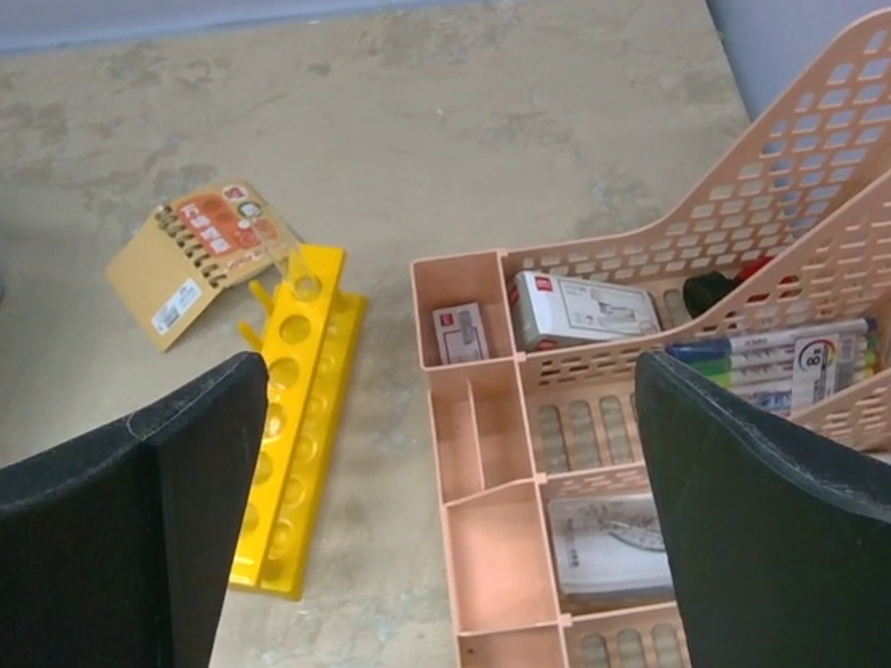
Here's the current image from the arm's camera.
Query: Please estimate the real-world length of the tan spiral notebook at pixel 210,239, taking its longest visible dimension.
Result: roughly 145 mm
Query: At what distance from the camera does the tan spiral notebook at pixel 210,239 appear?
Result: roughly 583 mm
